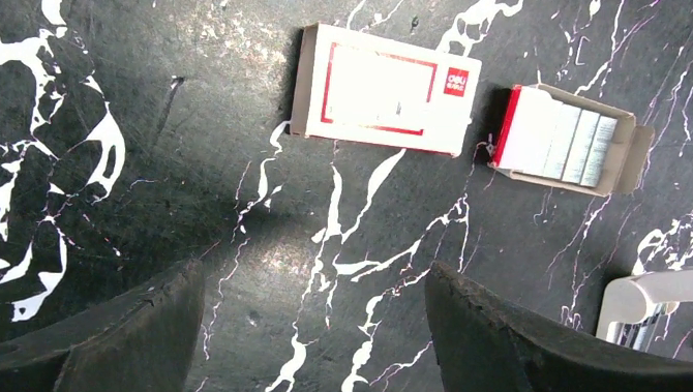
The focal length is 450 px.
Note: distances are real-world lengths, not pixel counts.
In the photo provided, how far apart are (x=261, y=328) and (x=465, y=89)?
0.13 m

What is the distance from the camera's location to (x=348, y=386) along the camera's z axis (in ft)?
0.69

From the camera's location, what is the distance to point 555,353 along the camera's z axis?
7.3 centimetres

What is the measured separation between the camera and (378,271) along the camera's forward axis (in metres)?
0.20

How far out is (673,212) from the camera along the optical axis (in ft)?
0.92

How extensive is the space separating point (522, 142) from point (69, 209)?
17.9cm

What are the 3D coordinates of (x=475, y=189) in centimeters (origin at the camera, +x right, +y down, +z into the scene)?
(6.0, -0.3, 21.2)

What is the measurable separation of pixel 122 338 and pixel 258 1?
0.386 ft

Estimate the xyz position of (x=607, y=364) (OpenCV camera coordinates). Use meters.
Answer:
(0.037, 0.024, 0.064)

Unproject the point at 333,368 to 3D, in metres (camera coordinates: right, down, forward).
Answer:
(-0.006, 0.080, 0.204)

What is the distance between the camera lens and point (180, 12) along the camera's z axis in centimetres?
14.4

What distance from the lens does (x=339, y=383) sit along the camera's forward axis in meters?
0.21

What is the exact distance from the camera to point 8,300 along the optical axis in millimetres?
142

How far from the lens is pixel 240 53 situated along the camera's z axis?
0.509ft

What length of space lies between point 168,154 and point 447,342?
10.9 cm

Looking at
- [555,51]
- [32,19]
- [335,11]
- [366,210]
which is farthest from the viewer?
[555,51]

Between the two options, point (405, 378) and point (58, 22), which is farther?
point (405, 378)

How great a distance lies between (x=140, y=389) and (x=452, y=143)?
0.14 m

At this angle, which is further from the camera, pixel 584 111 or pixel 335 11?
pixel 584 111

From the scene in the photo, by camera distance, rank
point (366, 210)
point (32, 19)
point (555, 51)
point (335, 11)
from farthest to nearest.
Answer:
point (555, 51) → point (366, 210) → point (335, 11) → point (32, 19)

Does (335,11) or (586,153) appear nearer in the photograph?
(335,11)

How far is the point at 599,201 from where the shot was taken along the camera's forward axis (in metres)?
0.25

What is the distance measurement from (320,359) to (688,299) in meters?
0.19
